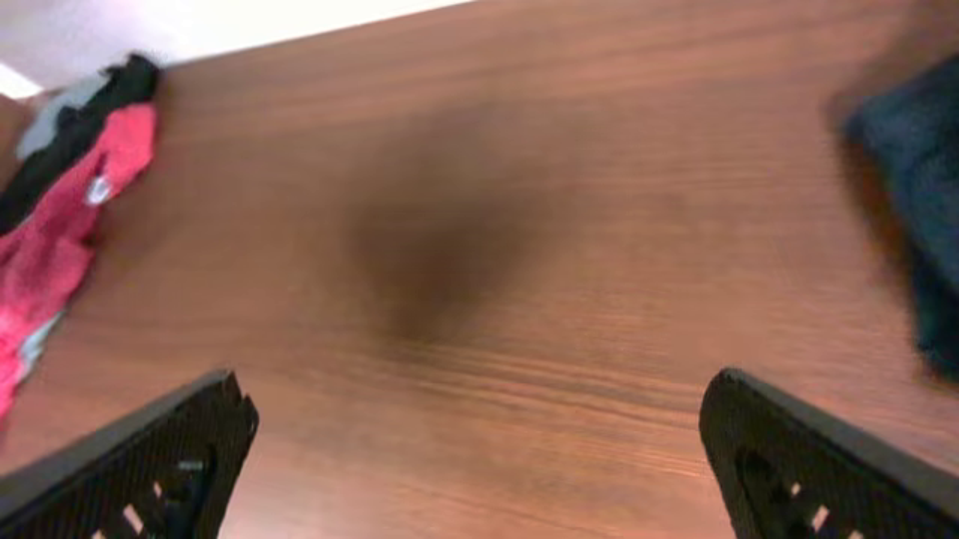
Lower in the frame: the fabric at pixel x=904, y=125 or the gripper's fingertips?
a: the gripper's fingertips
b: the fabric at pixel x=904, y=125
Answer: a
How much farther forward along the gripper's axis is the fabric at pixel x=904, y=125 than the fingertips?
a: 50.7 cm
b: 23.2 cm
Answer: b
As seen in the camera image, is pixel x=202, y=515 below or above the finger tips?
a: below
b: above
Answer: a
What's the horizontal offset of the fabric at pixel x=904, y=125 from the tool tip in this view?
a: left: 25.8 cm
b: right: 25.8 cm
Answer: b
